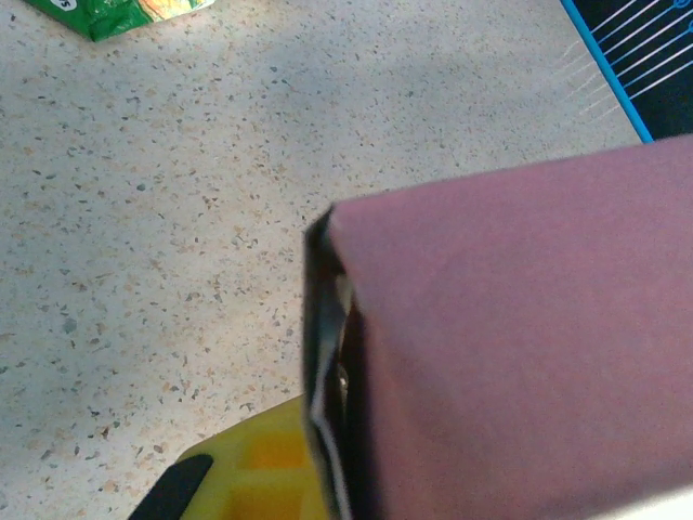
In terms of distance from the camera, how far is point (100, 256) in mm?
162

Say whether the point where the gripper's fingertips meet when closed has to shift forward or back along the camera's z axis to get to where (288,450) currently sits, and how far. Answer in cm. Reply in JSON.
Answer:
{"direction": "back", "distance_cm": 2.1}

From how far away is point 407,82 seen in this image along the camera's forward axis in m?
0.306

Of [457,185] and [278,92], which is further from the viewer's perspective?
[278,92]

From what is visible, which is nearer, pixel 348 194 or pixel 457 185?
pixel 457 185

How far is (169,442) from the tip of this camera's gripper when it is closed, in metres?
0.096

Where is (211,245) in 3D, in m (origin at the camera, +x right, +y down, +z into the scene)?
(-0.060, -0.006, 0.187)

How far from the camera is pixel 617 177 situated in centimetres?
6.2

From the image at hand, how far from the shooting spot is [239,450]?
2.57 inches

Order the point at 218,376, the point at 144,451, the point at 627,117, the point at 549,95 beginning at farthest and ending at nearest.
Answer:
the point at 627,117
the point at 549,95
the point at 218,376
the point at 144,451

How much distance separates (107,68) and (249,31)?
86 millimetres

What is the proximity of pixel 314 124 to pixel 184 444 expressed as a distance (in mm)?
177

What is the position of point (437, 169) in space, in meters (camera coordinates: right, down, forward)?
(0.063, -0.062, 0.291)

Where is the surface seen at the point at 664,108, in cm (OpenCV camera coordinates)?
(43.2, -20.5, 56.7)

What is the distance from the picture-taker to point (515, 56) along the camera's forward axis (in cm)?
42.0

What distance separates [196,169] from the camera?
19.5cm

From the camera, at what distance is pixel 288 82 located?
0.799 ft

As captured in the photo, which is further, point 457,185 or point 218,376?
point 218,376

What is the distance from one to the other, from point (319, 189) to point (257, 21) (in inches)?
4.34

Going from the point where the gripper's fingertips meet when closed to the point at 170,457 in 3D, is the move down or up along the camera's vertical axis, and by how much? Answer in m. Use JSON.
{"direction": "down", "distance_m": 0.038}

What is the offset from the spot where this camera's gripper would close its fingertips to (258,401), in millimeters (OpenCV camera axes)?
(-38, 25, 83)

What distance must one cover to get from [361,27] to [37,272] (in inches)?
10.08

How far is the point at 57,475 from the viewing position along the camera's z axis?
13.4 centimetres

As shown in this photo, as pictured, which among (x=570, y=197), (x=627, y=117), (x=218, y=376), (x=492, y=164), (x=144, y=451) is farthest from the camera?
(x=627, y=117)

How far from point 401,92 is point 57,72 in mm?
205

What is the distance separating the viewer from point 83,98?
0.583 feet

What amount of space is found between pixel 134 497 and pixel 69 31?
0.193 metres
